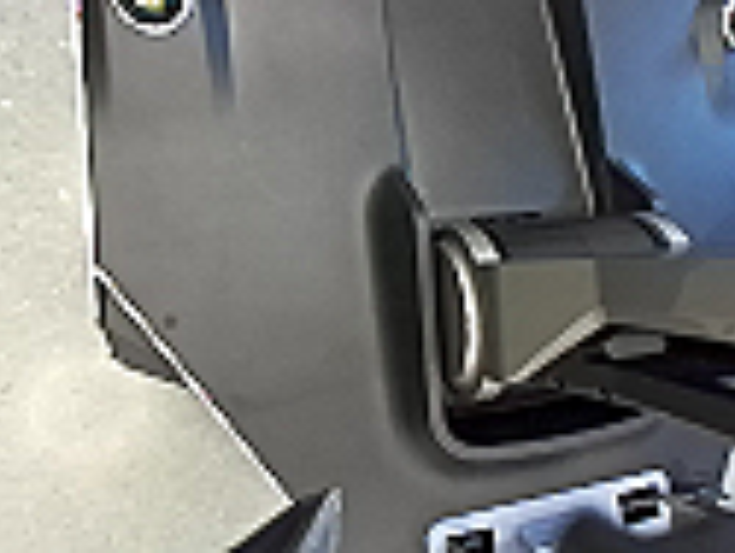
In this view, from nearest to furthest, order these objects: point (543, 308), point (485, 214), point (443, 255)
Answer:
1. point (543, 308)
2. point (443, 255)
3. point (485, 214)

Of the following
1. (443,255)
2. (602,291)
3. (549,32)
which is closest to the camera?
(602,291)

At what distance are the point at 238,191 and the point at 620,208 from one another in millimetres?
325

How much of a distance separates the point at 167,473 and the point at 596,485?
1.709 ft

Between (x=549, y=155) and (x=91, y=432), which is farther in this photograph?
(x=91, y=432)

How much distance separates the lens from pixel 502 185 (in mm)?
474

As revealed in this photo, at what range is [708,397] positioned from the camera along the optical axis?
0.666ft

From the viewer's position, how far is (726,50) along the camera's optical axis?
50.5cm

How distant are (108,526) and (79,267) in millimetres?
317

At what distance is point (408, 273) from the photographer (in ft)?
1.27

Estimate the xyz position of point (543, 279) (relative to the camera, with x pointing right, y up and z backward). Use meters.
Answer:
(0.097, -0.002, -0.287)

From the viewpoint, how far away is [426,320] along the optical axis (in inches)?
14.58

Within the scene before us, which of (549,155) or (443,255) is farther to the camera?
(549,155)

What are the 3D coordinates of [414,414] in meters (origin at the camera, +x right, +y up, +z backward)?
(0.035, -0.103, -0.395)

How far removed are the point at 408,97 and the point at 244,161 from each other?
16.1 centimetres

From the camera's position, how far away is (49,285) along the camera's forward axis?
0.67 meters

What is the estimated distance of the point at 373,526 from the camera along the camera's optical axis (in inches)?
15.22

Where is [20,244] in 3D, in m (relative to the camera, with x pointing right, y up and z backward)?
(-0.402, 0.038, -0.657)

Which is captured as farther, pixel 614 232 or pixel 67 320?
pixel 67 320

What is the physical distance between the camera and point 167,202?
392mm

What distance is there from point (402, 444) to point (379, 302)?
10.6cm

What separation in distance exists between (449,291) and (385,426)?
115mm

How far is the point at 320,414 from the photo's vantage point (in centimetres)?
38.8
